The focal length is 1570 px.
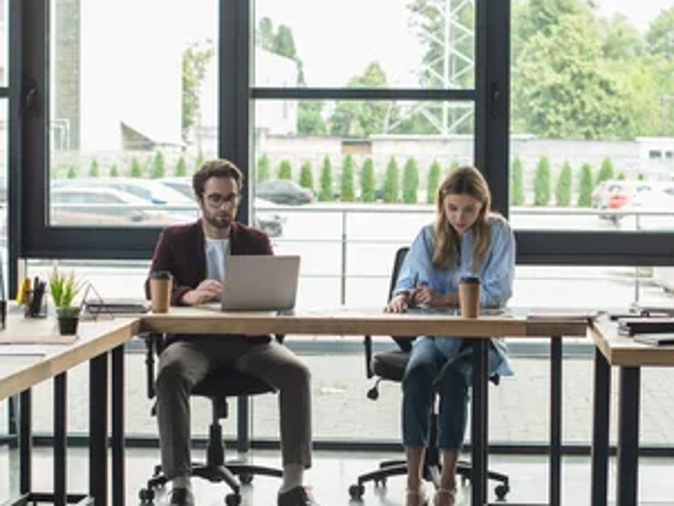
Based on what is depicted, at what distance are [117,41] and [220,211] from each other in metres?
1.38

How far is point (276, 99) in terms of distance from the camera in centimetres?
669

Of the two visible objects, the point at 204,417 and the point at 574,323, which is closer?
the point at 574,323

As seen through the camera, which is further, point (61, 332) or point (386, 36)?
point (386, 36)

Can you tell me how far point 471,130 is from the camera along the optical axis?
21.7ft

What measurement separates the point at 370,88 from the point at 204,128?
0.73 m

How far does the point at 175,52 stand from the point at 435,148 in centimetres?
118

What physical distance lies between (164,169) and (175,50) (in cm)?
51

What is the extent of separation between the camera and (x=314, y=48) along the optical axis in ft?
21.9

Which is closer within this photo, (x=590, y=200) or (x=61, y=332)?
(x=61, y=332)

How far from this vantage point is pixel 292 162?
6710mm

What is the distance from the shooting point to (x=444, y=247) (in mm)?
5572

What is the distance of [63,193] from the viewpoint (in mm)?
6797

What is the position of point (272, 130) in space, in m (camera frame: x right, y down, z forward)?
(-0.28, -0.52, 6.71)

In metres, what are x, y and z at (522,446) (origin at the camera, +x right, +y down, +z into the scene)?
(0.78, 0.81, 6.60)

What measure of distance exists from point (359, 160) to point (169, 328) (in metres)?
1.78

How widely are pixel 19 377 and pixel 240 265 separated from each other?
1.51m

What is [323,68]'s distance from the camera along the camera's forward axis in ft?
21.8

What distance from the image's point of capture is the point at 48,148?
6.79 metres

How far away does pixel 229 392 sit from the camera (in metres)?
5.49

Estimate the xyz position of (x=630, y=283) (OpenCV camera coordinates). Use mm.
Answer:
(1238, 128, 6615)
